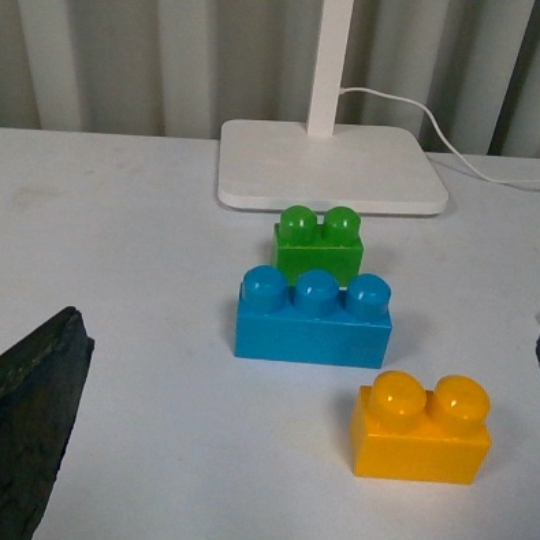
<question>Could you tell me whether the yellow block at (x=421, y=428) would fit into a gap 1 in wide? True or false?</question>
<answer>false</answer>
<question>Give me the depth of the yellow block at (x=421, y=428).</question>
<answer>Roughly 270 mm.</answer>
